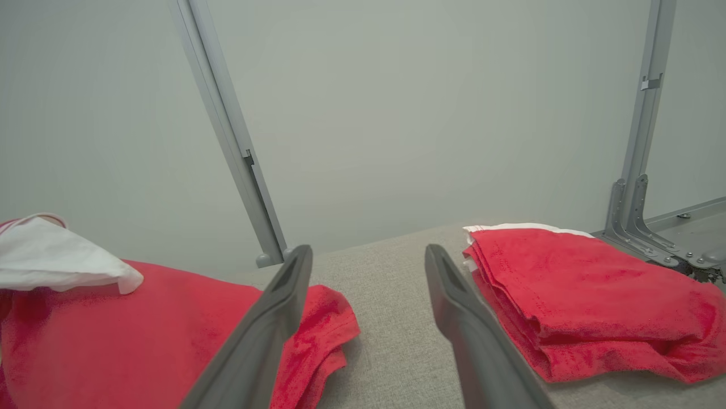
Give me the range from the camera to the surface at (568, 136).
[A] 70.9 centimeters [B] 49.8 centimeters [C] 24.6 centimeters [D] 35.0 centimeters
A
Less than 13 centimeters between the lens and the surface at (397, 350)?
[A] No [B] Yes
A
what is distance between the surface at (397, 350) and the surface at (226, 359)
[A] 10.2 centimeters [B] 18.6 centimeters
B
